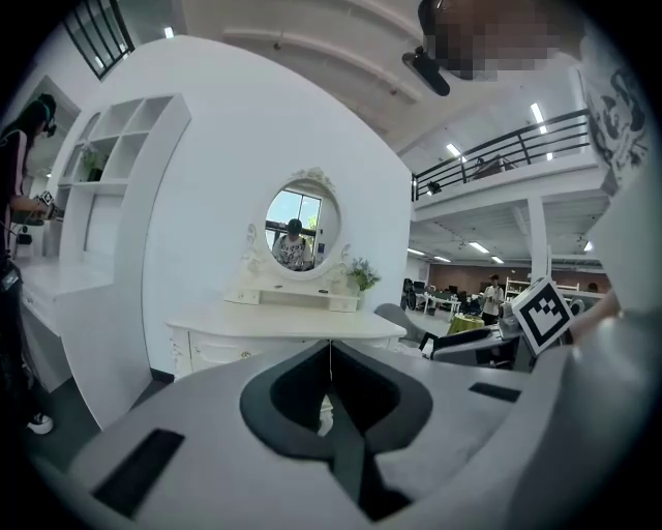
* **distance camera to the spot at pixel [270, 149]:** 84.6 centimeters
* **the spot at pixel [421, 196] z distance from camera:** 332.7 centimeters
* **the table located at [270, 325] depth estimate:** 55.7 centimeters
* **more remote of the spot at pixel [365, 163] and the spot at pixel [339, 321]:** The spot at pixel [365, 163]
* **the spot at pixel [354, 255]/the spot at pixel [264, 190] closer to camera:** The spot at pixel [264, 190]
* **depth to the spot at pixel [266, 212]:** 86.3 centimeters
